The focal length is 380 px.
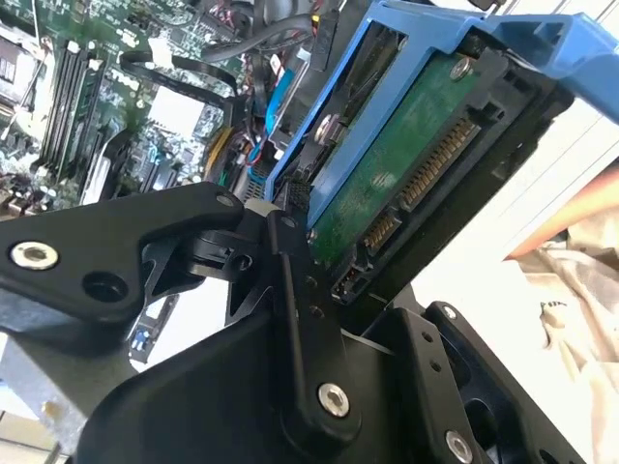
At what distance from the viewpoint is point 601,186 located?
53.3cm

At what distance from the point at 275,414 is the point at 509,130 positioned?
0.239ft

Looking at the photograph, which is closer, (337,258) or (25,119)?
(337,258)

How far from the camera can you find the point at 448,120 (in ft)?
0.293

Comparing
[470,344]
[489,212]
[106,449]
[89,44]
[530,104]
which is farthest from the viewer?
[489,212]

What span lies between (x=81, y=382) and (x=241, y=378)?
1.00 inches

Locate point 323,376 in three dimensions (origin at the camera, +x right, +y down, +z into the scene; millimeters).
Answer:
(3, 26, 67)

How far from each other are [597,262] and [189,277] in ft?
2.689

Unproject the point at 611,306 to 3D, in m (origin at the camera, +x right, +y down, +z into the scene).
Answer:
(0.486, 0.121, 0.607)

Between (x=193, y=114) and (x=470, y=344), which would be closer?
(x=470, y=344)

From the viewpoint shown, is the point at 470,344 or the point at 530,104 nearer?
the point at 530,104

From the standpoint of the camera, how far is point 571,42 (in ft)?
0.234

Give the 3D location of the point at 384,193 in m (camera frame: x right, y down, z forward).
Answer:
(0.021, -0.010, 0.104)

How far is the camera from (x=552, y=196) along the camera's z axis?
0.462m

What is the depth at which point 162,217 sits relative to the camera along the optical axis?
8.8 centimetres

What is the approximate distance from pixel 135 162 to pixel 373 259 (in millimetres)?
385

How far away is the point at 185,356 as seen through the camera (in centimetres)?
6.7

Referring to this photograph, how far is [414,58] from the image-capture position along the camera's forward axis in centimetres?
11.1

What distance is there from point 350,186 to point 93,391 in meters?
0.090

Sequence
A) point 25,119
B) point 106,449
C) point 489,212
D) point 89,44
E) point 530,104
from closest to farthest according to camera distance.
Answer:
point 106,449, point 530,104, point 89,44, point 25,119, point 489,212

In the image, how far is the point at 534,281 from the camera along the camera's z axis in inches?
25.63

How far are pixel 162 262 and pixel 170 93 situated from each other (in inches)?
12.83

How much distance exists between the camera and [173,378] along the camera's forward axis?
6.1cm
